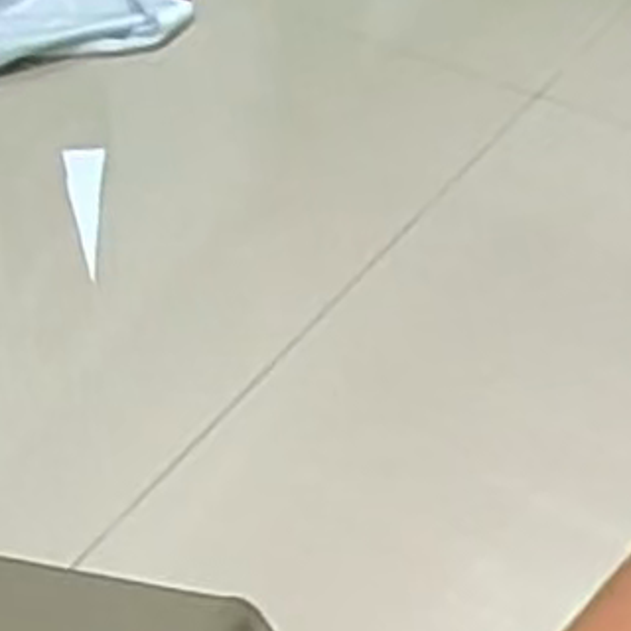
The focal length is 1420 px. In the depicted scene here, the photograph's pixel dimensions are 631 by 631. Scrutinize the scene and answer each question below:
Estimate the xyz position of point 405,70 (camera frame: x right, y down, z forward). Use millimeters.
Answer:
(57, -157, 920)

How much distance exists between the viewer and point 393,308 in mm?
781

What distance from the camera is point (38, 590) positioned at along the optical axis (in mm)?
600

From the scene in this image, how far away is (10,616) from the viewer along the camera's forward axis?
23.09 inches

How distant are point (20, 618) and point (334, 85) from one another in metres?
0.447

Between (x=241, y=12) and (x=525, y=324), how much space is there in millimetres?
306

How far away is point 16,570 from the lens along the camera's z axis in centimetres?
60.7

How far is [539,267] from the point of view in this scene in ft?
2.728

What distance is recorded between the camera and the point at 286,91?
91.4cm

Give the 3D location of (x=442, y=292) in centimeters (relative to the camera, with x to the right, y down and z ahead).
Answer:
(7.1, -1.3, 80.4)

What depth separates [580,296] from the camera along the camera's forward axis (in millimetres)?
831

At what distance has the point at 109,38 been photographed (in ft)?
2.973

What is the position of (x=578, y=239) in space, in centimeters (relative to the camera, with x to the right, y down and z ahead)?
(15.3, -4.4, 84.6)

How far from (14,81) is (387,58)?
23.5cm

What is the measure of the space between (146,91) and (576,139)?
10.56 inches

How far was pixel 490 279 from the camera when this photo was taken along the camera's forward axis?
0.818 meters
